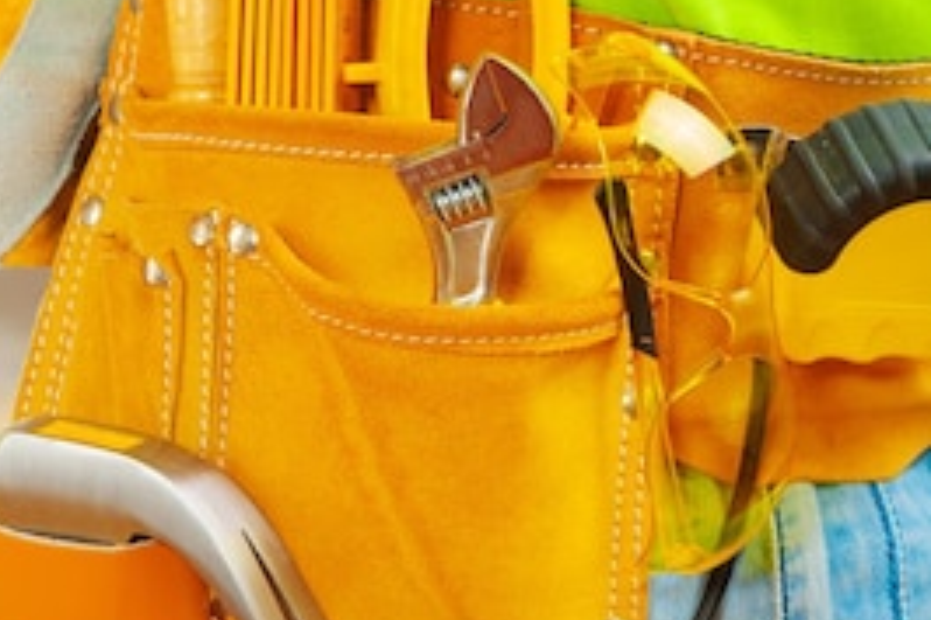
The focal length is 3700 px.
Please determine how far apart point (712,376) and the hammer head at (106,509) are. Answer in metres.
Close to 0.175 m.
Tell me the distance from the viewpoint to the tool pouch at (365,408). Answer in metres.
Approximately 1.022 m.
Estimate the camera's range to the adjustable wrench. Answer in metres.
Depth: 0.995 m.
